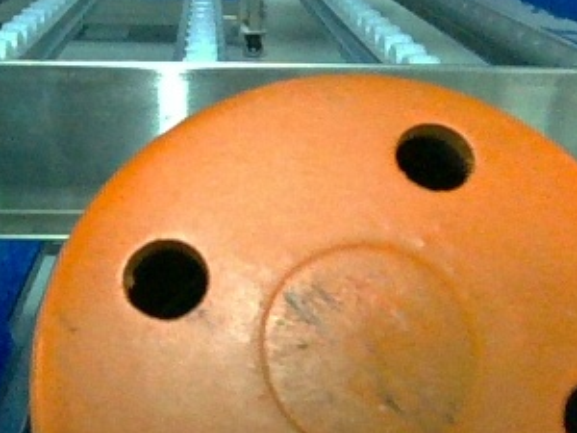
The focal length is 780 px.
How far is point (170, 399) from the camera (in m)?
0.071
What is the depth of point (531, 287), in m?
0.073
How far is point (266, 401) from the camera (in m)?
0.070
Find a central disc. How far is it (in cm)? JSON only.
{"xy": [366, 355], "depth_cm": 7.0}
